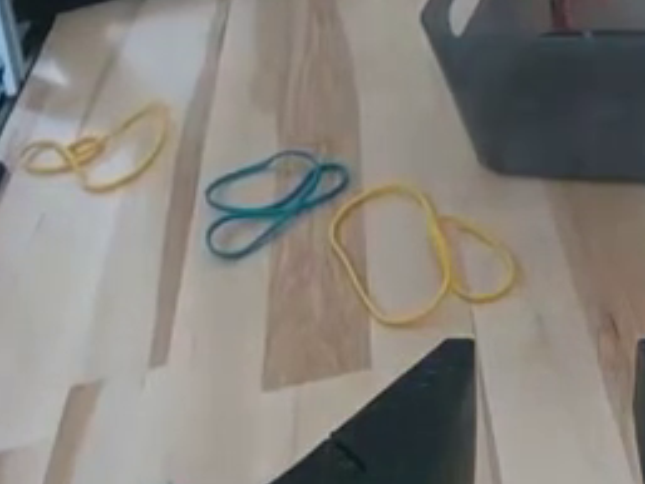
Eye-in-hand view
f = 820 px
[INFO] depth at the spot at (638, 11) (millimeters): 417
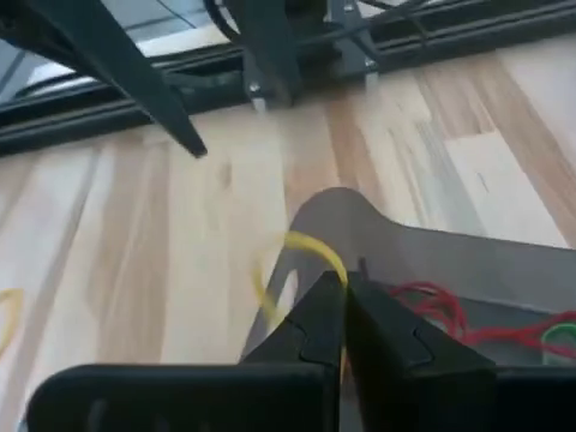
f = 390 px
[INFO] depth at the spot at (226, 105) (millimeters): 389
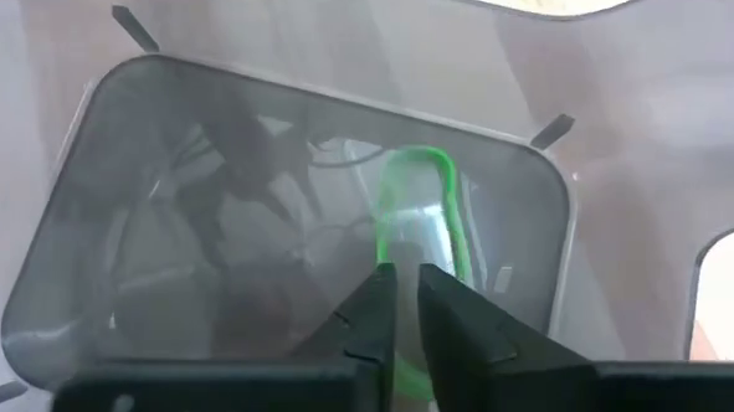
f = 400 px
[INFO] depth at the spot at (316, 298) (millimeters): 130
